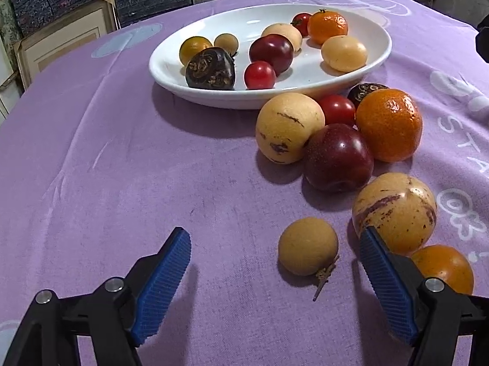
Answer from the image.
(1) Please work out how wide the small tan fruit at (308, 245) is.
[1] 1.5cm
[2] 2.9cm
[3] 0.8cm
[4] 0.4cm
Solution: 2
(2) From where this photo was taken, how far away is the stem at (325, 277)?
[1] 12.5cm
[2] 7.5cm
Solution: 1
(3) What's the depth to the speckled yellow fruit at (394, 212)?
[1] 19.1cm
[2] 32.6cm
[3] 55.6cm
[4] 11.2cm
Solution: 4
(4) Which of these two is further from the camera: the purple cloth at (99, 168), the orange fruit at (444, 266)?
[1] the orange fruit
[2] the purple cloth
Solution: 2
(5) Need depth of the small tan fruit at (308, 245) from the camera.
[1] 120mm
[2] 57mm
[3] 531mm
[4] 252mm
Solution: 1
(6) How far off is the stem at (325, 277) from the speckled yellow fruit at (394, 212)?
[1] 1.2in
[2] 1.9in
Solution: 2
